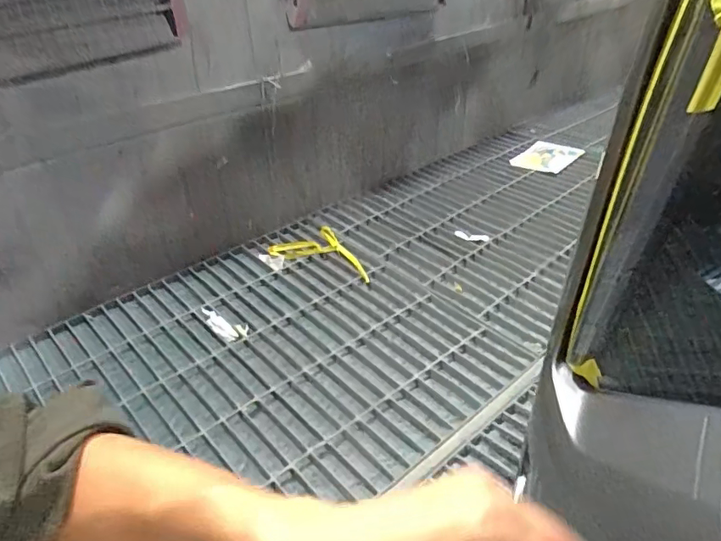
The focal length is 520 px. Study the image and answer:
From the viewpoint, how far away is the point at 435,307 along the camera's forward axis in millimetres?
1413

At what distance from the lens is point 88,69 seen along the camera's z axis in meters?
1.113

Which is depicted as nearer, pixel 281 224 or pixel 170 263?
pixel 170 263

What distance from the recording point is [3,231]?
3.829 ft

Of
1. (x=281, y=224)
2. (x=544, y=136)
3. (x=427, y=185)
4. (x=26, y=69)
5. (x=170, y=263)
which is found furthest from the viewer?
(x=544, y=136)

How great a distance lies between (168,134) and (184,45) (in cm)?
22.3

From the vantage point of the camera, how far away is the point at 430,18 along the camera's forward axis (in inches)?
70.20

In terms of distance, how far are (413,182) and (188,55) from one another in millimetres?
922

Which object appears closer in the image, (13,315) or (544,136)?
(13,315)

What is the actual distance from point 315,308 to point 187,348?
34.2 cm

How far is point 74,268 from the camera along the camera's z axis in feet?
4.238

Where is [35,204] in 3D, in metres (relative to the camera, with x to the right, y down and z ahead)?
(-0.737, -0.149, 1.183)

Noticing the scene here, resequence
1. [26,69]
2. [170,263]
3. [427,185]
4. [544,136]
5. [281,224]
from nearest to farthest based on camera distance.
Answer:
1. [26,69]
2. [170,263]
3. [281,224]
4. [427,185]
5. [544,136]

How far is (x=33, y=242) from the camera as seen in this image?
1.210 m

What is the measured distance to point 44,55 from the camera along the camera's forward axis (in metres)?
1.053

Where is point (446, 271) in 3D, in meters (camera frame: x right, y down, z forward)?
(0.252, 0.004, 1.532)

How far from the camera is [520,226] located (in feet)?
5.483

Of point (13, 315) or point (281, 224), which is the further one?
point (281, 224)

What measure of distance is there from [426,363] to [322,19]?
39.21 inches

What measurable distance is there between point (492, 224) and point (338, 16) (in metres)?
0.796

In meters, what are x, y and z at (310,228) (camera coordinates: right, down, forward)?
(-0.168, -0.140, 1.738)

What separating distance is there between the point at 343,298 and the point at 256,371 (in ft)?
1.113

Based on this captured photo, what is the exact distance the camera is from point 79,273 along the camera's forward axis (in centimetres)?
130.1
